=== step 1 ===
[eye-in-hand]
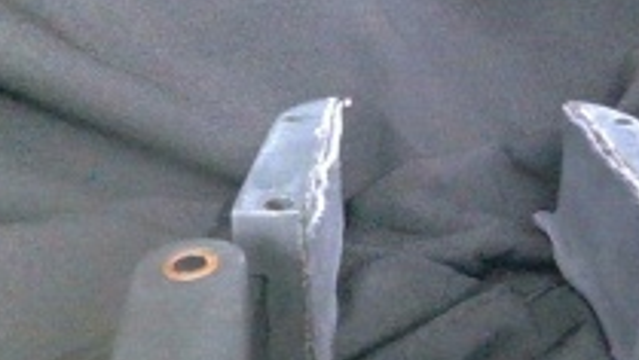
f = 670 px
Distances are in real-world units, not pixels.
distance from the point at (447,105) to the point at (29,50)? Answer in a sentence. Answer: It comes to 0.091m.
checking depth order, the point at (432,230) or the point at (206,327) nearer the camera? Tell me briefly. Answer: Should be the point at (206,327).
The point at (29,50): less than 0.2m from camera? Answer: yes
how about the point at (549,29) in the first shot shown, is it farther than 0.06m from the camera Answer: yes
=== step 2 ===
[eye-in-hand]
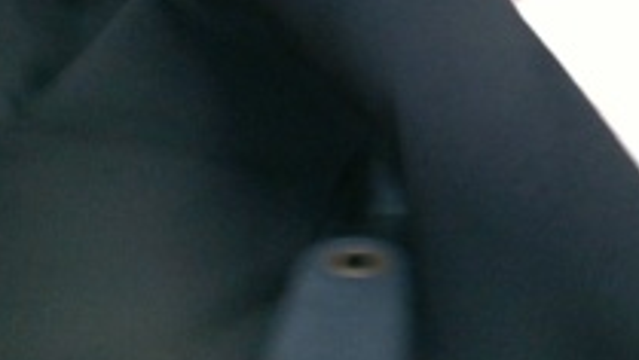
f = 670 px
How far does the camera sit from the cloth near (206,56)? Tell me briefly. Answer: Looks like 0.191m.
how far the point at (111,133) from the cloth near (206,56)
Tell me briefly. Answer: Around 0.033m, point to point.
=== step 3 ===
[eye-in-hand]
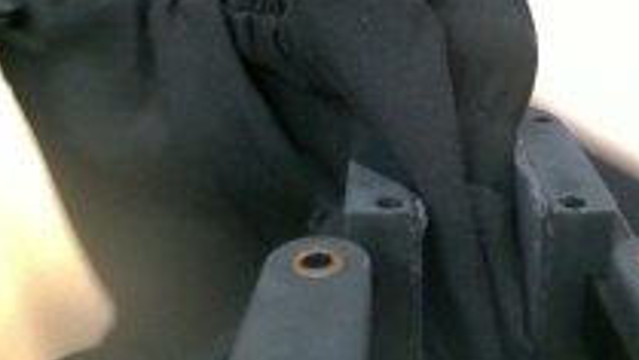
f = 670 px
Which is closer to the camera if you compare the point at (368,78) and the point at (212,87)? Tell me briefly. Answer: Should be the point at (368,78).
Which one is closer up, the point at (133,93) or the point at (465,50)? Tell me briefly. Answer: Looks like the point at (465,50).
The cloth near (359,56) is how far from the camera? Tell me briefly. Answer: 0.093m from the camera.
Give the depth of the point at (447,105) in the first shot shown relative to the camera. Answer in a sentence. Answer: It's about 0.156m away.
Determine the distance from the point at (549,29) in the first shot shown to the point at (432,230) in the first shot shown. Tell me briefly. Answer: ~0.061m
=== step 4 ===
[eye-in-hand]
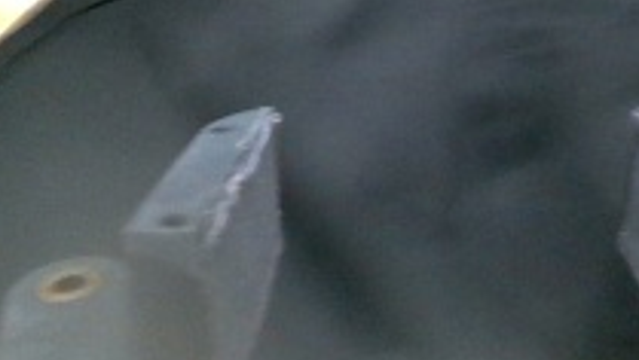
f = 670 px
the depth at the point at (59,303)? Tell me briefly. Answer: Looks like 0.068m.
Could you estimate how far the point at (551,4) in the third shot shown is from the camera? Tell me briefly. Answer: Estimated at 0.438m.
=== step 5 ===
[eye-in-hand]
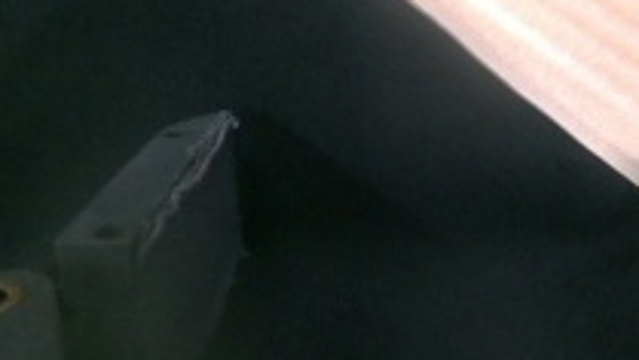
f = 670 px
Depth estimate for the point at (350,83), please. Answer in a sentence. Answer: I'd say 0.123m.
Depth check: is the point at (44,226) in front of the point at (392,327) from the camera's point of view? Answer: no
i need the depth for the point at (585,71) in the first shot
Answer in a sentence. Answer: I'd say 0.156m.
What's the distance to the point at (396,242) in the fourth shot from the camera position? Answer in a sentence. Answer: I'd estimate 0.191m.
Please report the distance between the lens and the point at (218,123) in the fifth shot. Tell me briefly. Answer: Close to 0.101m.
